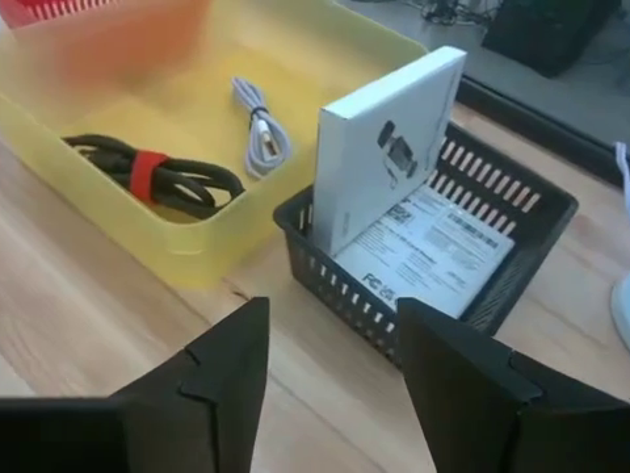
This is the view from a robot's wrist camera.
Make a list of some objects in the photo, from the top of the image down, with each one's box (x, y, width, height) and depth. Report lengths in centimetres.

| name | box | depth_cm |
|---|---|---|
| white box | [312, 47, 154, 209] | 21.2 |
| white cable | [232, 78, 61, 101] | 29.8 |
| black plastic basket | [274, 125, 304, 242] | 28.3 |
| black cable | [64, 134, 180, 85] | 25.2 |
| white box | [335, 185, 179, 134] | 25.9 |

